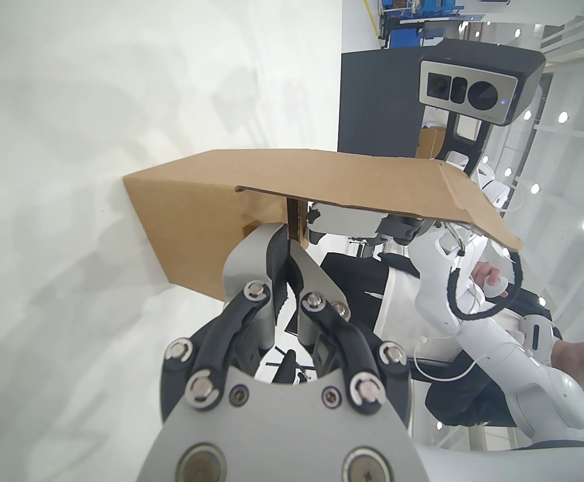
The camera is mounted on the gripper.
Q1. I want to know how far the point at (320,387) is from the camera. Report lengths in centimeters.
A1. 6.0

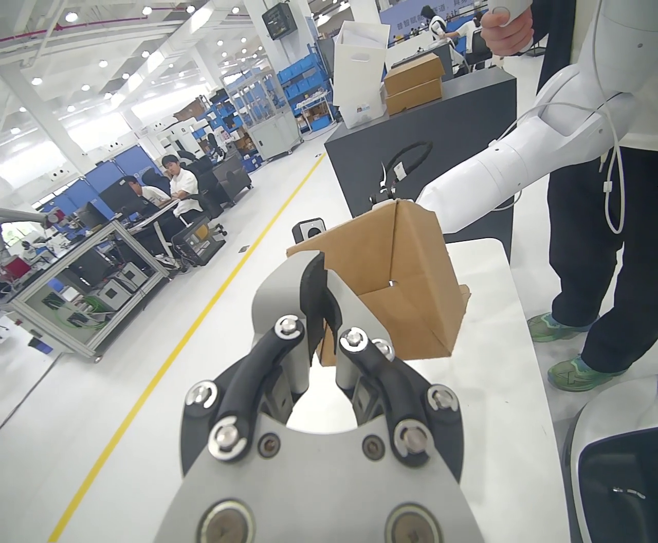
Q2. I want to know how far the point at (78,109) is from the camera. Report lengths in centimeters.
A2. 491.7

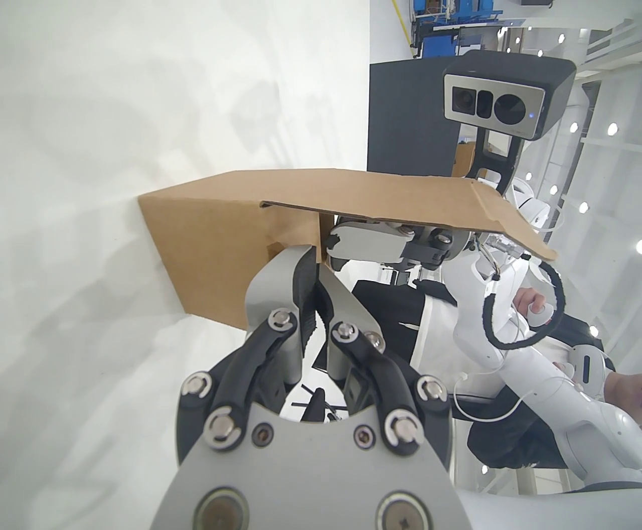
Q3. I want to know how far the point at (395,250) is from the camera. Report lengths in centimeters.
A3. 14.8

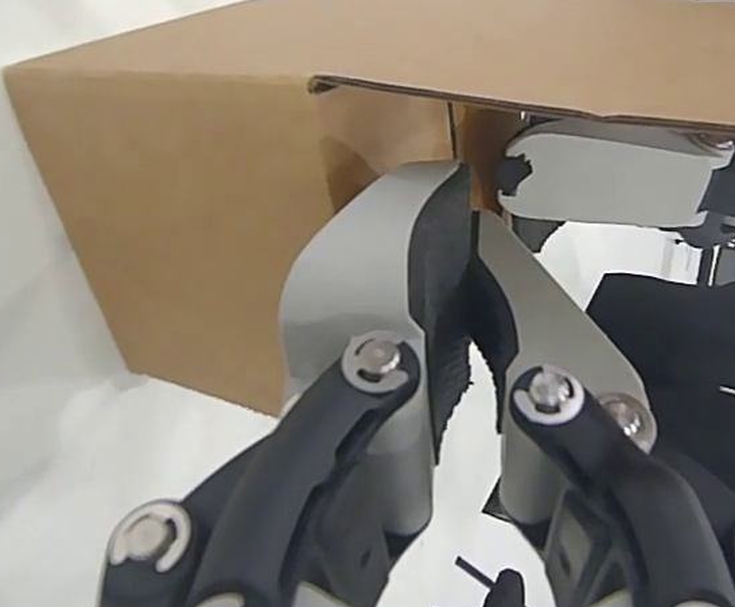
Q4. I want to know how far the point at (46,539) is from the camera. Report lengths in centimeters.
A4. 16.9

